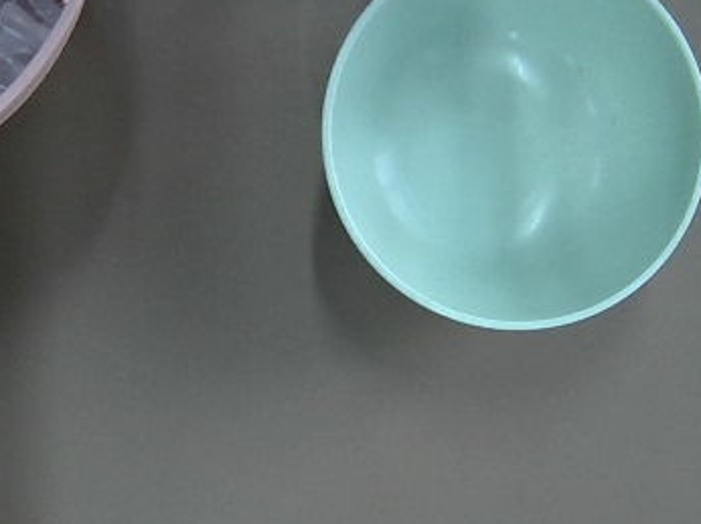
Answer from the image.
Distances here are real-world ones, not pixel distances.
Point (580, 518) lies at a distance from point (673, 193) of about 5.3 in.
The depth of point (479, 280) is 14.1 in.
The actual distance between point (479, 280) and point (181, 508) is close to 5.7 in.
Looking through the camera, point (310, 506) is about 14.5 in away.
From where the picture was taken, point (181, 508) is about 14.2 in away.
